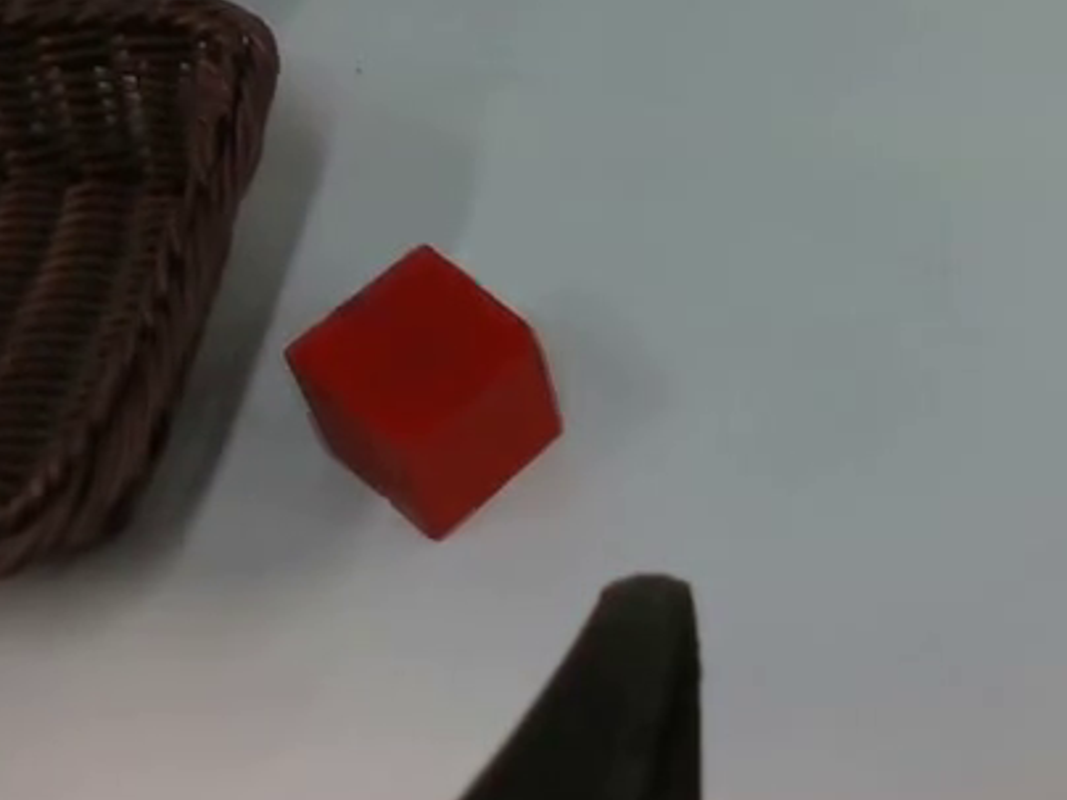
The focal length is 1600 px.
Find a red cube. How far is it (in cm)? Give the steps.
Pixel: (421, 378)
Endpoints: (350, 299), (509, 478)
Apparent size = √((509 - 350)² + (478 - 299)²) = 239 px
Physical size ≈ 6.6 cm
Depth = focal length × physical size / apparent size = 1600 × 6.6 / 239 = 44.2 cm
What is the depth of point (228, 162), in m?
0.448
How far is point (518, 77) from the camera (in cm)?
55.5
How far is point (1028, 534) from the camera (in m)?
0.432
